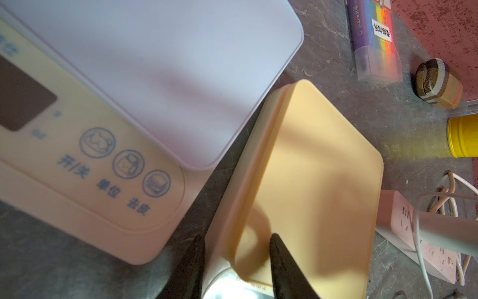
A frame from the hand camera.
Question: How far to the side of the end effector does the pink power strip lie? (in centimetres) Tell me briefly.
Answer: 17.6 centimetres right to line up with the pink power strip.

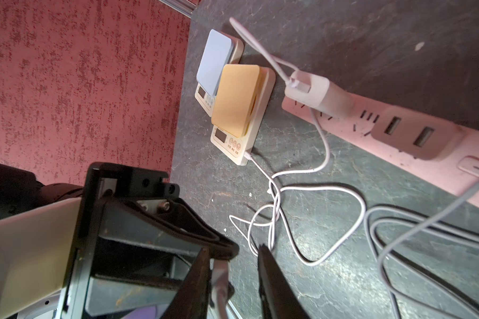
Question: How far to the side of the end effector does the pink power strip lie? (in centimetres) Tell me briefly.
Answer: 16.5 centimetres right to line up with the pink power strip.

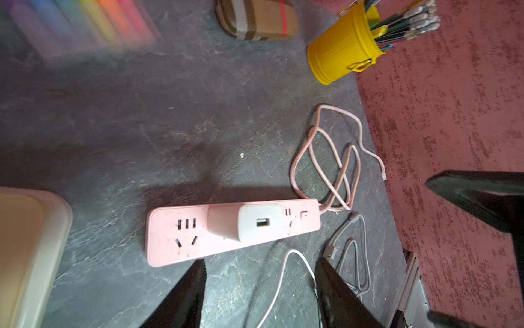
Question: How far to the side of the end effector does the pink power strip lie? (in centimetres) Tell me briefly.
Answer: 7.0 centimetres left to line up with the pink power strip.

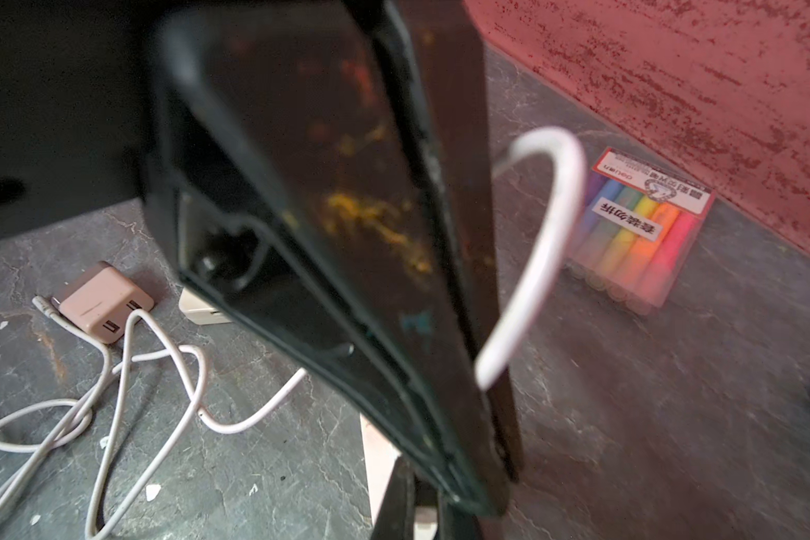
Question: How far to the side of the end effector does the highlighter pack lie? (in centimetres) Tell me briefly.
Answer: 18.6 centimetres right to line up with the highlighter pack.

